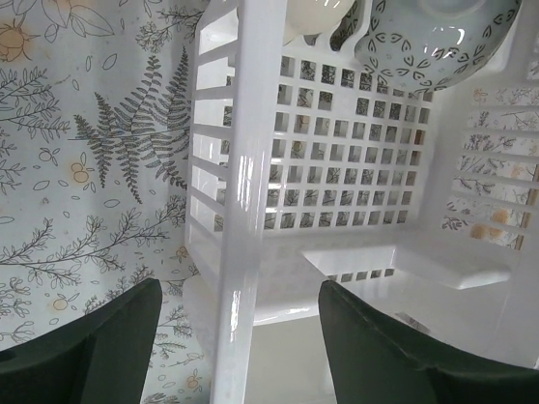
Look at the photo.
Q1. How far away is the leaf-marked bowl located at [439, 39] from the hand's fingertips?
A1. About 21.8 cm from the leaf-marked bowl located at [439, 39].

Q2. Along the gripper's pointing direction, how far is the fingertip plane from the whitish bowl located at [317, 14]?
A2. The whitish bowl located at [317, 14] is 14.6 cm ahead.

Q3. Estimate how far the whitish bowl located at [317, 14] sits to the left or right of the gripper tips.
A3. About 4.3 cm to the right.

